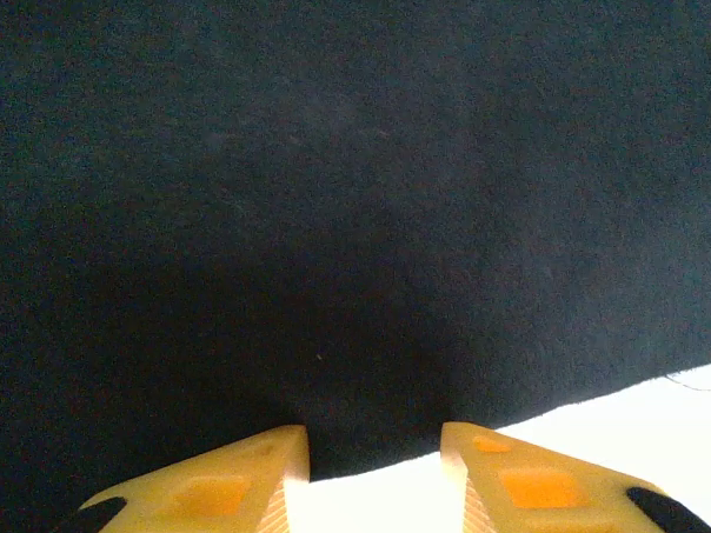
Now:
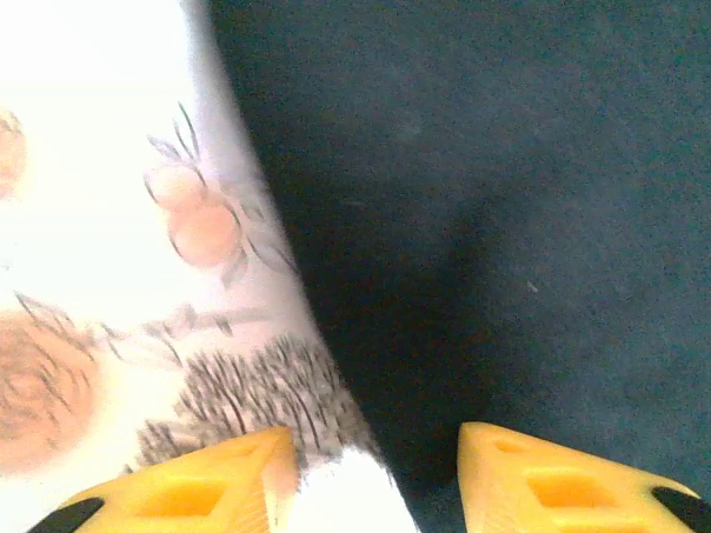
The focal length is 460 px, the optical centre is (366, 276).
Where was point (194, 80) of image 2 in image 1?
out of view
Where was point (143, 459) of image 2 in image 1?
moved
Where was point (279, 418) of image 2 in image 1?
moved
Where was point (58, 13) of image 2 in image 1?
out of view
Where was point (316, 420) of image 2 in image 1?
moved
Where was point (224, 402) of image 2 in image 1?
moved
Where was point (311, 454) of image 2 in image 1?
moved
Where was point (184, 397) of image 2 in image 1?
moved
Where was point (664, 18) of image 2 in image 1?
out of view
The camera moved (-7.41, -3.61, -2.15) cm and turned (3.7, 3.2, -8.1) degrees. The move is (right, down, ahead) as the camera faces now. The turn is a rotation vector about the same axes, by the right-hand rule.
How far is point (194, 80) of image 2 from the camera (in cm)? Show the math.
Same point in image 1: out of view, so can't triangulate
Depth by eye ≈ 8.2 cm
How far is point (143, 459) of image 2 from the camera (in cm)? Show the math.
Same point in image 1: it moved, so can't triangulate
Depth by eye ≈ 8.4 cm
